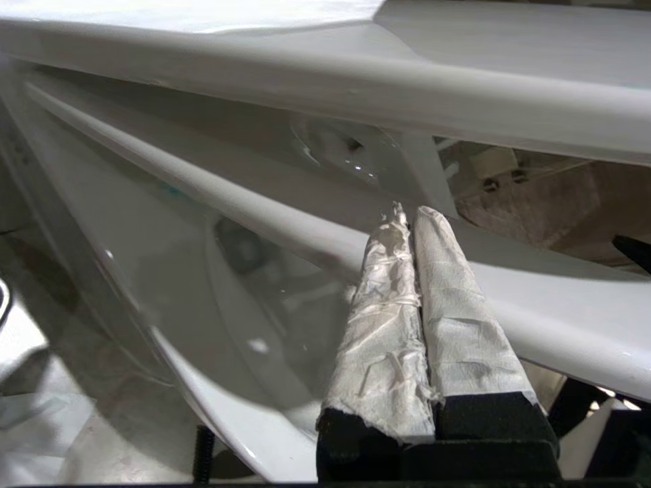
Q1. I'd like to know which is nearer the camera: the spot at pixel (26,436) or the spot at pixel (182,430).
A1. The closer one is the spot at pixel (26,436).

Q2. Give me the range from the camera to the spot at pixel (70,418). (Unit: mm)
A2. It's about 645 mm away.

Q3. The spot at pixel (280,322) — depth? (Unit: mm)
A3. Somewhere near 560 mm.

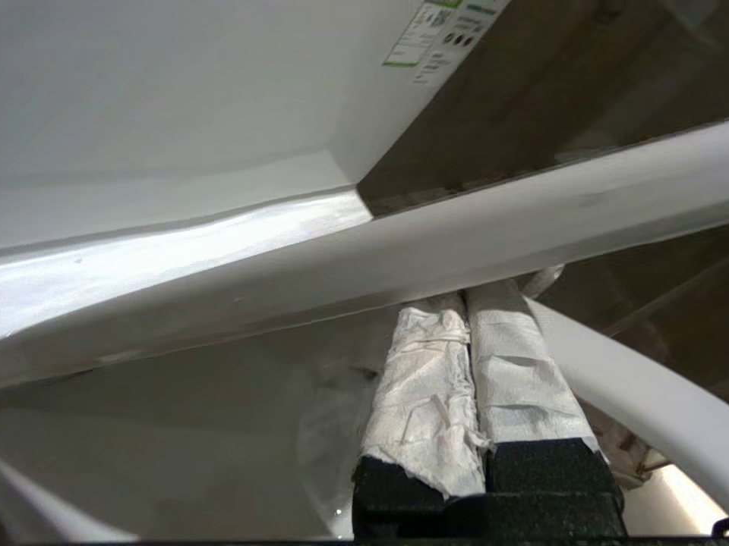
Q4. I'd like to know which is nearer the camera: the spot at pixel (205,76) or the spot at pixel (364,161).
A4. The closer one is the spot at pixel (205,76).

Q5. Give me the range from the camera to the spot at pixel (388,120). (Unit: mm)
A5. It's about 479 mm away.

Q6. The spot at pixel (484,89) — depth? (Unit: mm)
A6. Somewhere near 1036 mm.

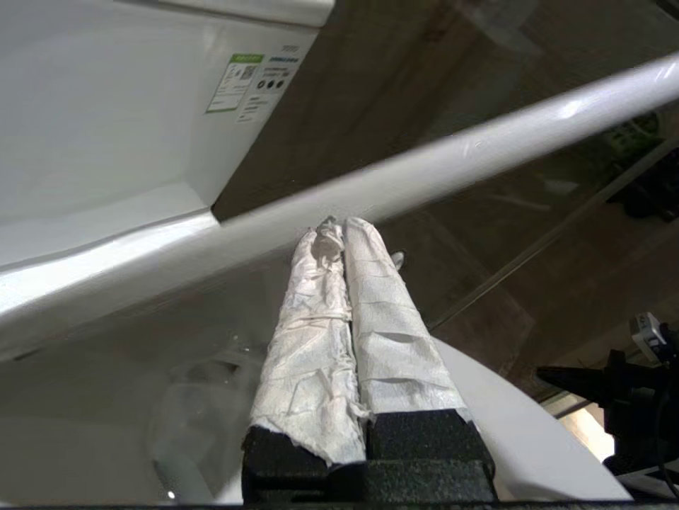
Q7. I'd like to know which is nearer the camera: the spot at pixel (102,148) or the spot at pixel (356,101).
A7. The closer one is the spot at pixel (102,148).

Q8. Give me the range from the camera to the spot at pixel (84,139). (Unit: mm)
A8. It's about 351 mm away.

Q9. The spot at pixel (107,76) — depth? (Unit: mm)
A9. Somewhere near 322 mm.

